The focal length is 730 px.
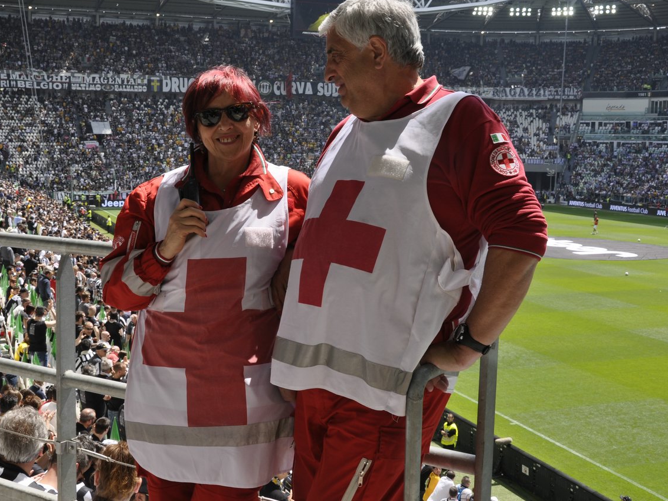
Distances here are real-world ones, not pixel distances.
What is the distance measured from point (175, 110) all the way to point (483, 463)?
42.9 m

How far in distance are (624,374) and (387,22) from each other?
46.7 ft

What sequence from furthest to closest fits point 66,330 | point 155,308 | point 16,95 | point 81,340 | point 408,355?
point 16,95
point 81,340
point 66,330
point 155,308
point 408,355

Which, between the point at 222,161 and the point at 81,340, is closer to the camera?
the point at 222,161

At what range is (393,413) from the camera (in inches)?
65.0

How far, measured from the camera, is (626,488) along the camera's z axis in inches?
402

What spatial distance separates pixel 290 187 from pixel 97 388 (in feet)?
3.32

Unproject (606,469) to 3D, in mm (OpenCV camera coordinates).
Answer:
(3836, 3092, 10691)

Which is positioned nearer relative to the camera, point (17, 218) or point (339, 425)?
point (339, 425)

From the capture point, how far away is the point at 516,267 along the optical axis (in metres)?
1.53

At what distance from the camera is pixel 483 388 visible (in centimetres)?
156

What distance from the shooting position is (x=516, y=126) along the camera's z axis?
50969 mm

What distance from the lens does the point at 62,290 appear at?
2450 millimetres

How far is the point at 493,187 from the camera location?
1557mm

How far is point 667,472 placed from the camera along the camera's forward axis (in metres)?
10.7

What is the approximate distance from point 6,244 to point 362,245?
1.57 metres

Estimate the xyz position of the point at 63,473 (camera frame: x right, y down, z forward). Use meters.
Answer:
(-0.99, 0.82, 2.61)

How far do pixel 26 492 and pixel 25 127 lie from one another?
37124 mm

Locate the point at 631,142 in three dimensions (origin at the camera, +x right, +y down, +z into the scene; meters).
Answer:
(18.71, -6.86, 47.25)

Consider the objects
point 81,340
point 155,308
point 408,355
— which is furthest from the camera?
point 81,340

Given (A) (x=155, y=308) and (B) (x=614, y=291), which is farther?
(B) (x=614, y=291)

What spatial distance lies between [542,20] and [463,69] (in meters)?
6.39

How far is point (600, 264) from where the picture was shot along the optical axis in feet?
81.2
